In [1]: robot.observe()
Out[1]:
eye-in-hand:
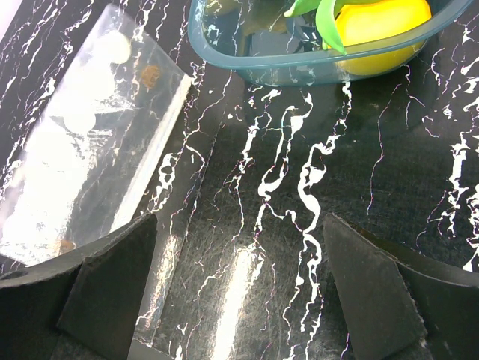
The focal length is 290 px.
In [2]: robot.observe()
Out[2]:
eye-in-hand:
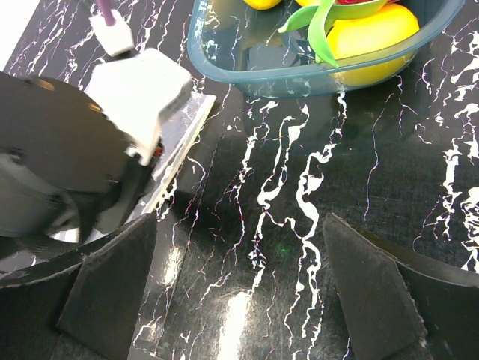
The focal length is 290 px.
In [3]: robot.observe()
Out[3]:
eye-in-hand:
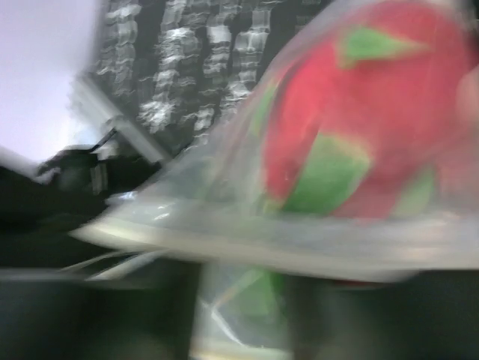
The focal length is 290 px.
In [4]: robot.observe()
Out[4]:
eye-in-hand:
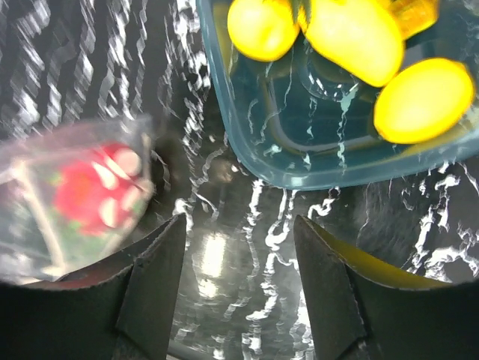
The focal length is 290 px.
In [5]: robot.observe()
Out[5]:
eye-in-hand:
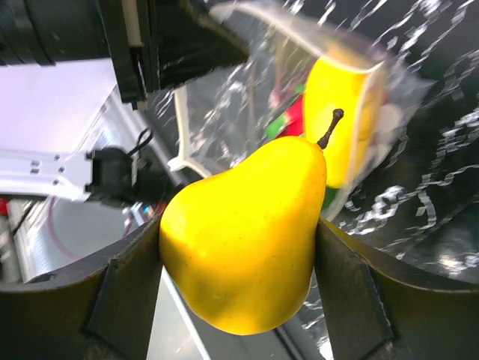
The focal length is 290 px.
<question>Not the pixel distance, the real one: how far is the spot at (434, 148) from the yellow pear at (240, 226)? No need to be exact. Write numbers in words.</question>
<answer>three hundred six millimetres</answer>
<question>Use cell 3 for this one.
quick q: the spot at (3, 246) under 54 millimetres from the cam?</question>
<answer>nope</answer>
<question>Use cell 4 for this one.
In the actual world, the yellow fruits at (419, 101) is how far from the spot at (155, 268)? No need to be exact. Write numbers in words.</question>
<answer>two hundred sixty-one millimetres</answer>
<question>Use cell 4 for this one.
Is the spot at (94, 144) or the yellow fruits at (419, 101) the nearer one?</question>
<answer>the yellow fruits at (419, 101)</answer>
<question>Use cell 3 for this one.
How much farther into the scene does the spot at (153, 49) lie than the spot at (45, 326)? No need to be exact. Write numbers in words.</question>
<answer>four hundred six millimetres</answer>
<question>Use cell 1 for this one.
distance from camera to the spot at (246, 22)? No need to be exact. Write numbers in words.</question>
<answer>three hundred seventy-seven millimetres</answer>
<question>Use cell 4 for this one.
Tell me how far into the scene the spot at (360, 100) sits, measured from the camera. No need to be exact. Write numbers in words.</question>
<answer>three hundred twenty-five millimetres</answer>
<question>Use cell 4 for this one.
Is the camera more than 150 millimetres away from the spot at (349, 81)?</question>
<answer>yep</answer>
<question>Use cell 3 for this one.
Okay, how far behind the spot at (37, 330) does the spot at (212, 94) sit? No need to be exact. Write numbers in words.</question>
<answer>three hundred thirty-nine millimetres</answer>
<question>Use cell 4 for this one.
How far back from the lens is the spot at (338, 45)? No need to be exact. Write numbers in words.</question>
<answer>two hundred seventy millimetres</answer>
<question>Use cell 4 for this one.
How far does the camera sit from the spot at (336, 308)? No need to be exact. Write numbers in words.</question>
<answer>eighty-five millimetres</answer>
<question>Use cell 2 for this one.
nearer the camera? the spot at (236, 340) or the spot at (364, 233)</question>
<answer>the spot at (364, 233)</answer>
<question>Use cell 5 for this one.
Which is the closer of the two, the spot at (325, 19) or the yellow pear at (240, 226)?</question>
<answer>the yellow pear at (240, 226)</answer>
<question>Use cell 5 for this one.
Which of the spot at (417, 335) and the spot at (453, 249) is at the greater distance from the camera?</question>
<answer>the spot at (453, 249)</answer>
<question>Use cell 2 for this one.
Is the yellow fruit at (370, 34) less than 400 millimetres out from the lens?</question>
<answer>yep</answer>
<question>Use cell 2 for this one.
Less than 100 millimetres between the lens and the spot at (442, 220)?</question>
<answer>nope</answer>
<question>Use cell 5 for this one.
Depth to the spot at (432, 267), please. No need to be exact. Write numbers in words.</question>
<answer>three hundred nine millimetres</answer>
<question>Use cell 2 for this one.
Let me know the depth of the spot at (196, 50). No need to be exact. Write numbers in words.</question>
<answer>three hundred three millimetres</answer>
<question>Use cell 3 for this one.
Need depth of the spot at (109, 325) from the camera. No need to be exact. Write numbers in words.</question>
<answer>fifty-nine millimetres</answer>
